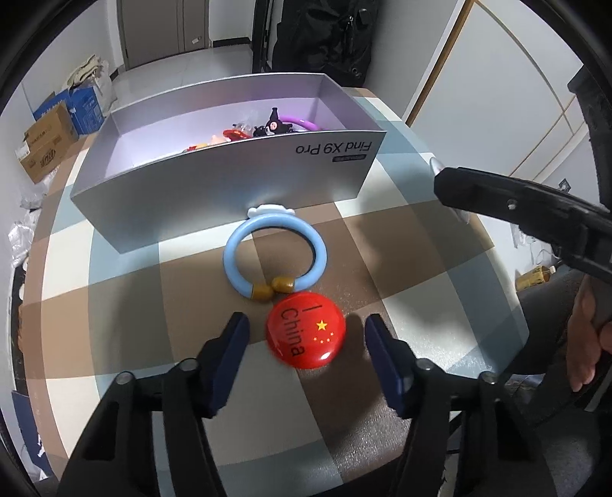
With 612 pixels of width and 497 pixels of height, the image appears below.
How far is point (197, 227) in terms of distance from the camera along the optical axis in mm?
140

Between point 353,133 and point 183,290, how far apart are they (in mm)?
132

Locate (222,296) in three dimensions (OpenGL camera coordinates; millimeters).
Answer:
(-48, -20, -128)

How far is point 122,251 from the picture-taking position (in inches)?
4.97

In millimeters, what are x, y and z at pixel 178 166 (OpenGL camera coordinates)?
(-60, 45, -94)

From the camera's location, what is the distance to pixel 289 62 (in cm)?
36.9

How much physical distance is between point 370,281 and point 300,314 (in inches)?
2.06

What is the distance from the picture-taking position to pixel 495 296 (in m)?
0.153

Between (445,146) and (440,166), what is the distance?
366 mm

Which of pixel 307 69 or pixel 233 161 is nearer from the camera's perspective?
pixel 233 161

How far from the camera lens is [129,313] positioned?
4.43 inches

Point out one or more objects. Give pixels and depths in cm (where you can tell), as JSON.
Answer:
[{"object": "silver box", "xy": [230, 184], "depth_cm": 11.8}, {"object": "blue ring", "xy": [275, 260]}]

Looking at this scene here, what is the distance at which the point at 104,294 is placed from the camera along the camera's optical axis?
0.113 meters

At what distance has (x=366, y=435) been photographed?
102 mm

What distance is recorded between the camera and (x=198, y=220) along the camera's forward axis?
13.4cm

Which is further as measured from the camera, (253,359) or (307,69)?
(307,69)

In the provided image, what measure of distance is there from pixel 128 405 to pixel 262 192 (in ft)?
0.413

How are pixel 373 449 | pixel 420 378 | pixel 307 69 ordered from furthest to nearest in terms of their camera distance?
pixel 307 69 > pixel 373 449 > pixel 420 378
